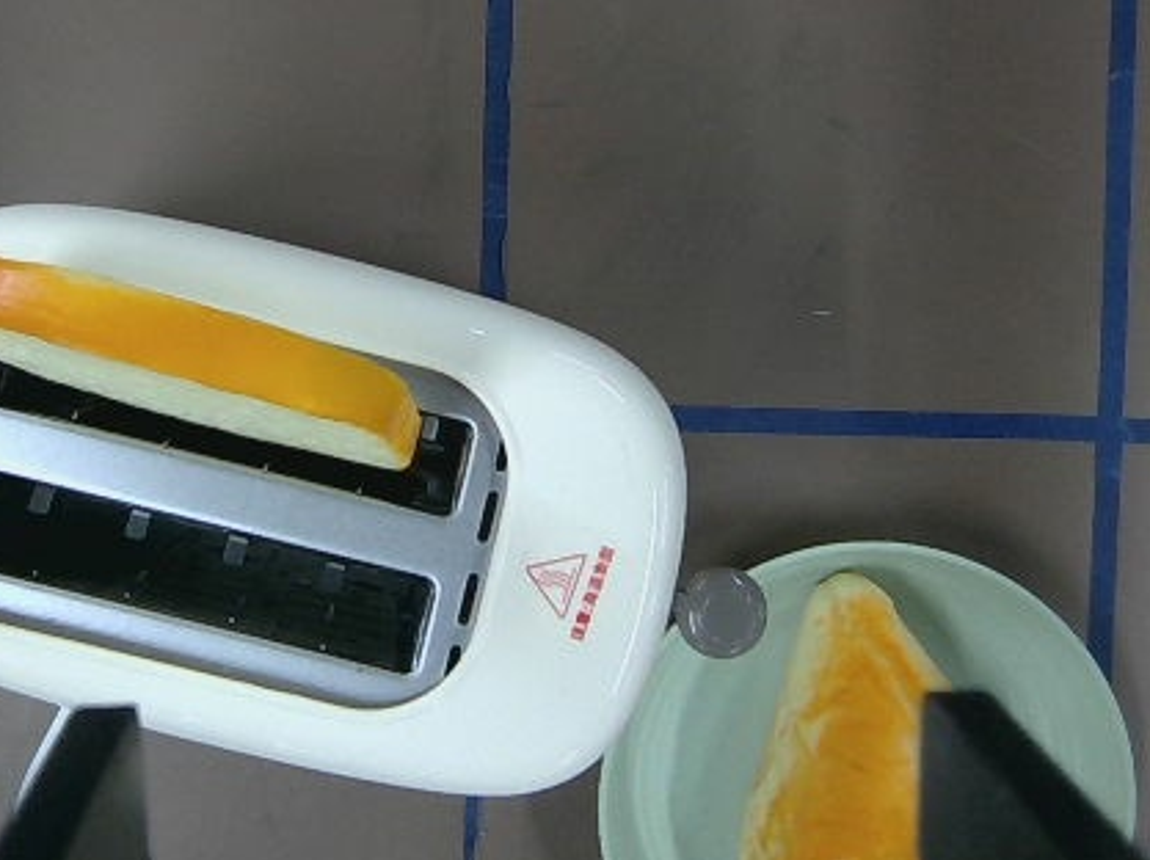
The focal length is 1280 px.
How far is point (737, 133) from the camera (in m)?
0.494
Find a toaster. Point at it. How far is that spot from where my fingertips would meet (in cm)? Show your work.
Where the fingertips would meet: pixel (524, 732), depth ≈ 16.0 cm
Toaster: pixel (442, 621), depth ≈ 33.4 cm
Forward = object depth − fingertip depth = 33.4 − 16.0 = 17.4 cm
Right of the fingertips ≈ -1.0 cm
Down from the fingertips ≈ 3.6 cm
Distance = √(forward² + right² + down²) = √(17.4² + (-1.0)² + 3.6²) = 17.8 cm
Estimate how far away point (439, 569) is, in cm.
33.5
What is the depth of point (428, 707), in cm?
32.9
